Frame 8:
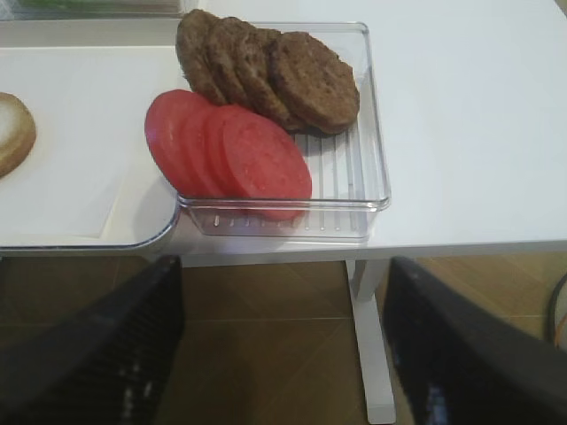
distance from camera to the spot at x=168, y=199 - 32.1cm
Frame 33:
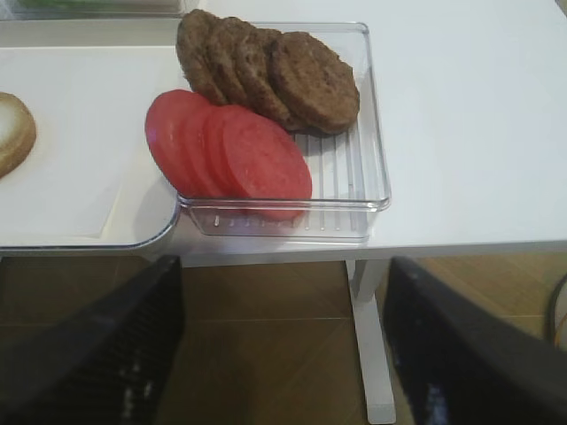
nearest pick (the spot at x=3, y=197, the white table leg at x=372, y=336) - The spot at x=3, y=197
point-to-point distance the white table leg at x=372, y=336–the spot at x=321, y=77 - 80.8cm
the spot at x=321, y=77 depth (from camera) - 34.6cm
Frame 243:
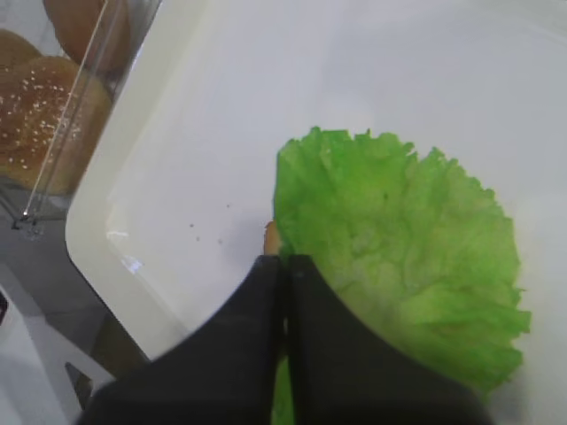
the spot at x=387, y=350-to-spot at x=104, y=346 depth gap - 21.8cm
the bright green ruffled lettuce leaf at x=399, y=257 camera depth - 16.2cm
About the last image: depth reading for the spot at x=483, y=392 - 15.2cm
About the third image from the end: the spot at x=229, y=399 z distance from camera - 98.6cm
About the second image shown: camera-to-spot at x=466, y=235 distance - 30.5cm
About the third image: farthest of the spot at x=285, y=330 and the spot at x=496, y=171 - The spot at x=496, y=171
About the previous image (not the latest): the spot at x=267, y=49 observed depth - 32.7cm
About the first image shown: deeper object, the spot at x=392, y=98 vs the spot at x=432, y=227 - The spot at x=392, y=98
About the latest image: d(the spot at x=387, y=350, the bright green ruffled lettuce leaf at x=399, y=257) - 9.5cm
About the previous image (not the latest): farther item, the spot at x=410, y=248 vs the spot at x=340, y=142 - The spot at x=340, y=142
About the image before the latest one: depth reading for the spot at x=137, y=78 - 40.3cm
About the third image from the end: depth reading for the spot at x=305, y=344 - 104.8cm
